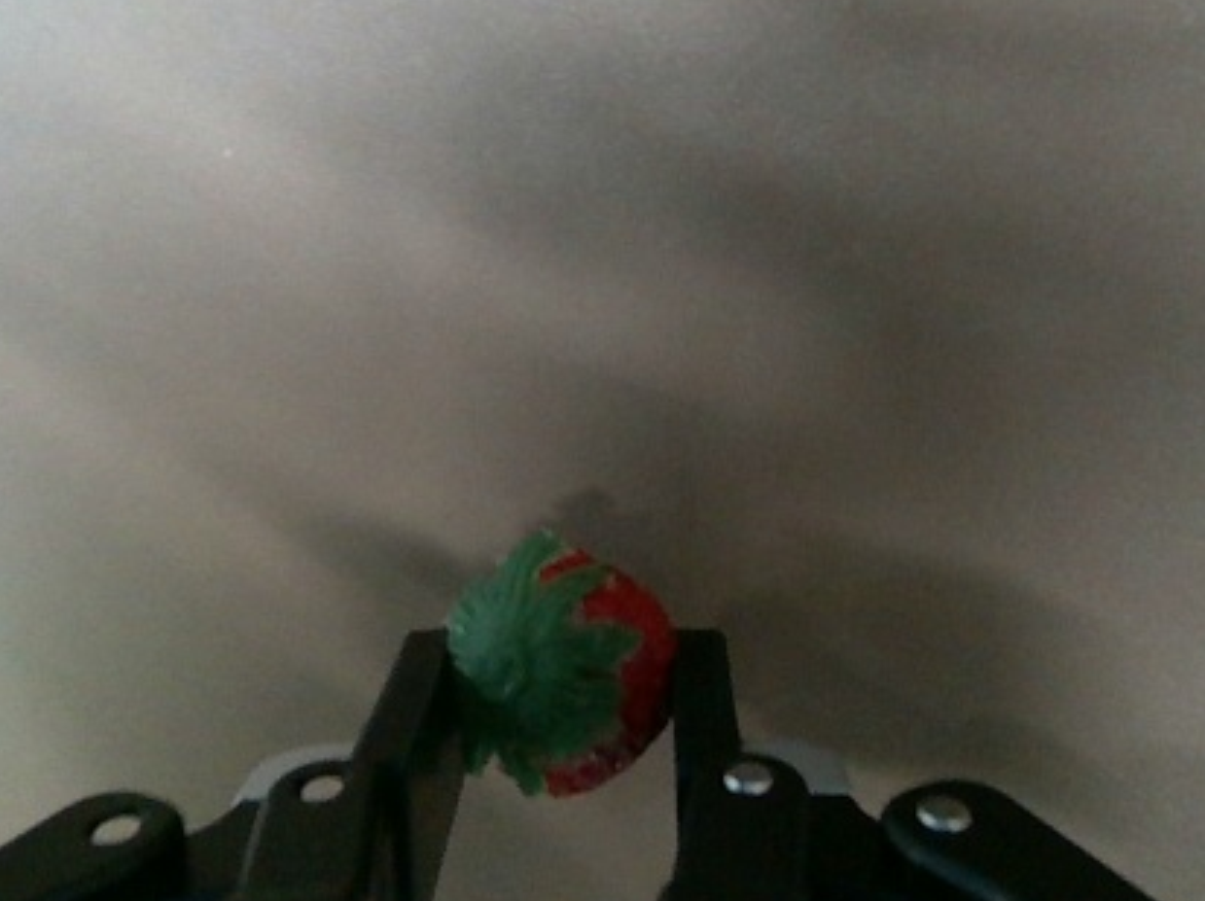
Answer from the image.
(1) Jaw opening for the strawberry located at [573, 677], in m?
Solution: 0.033 m
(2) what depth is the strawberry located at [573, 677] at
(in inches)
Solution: 5.7 in
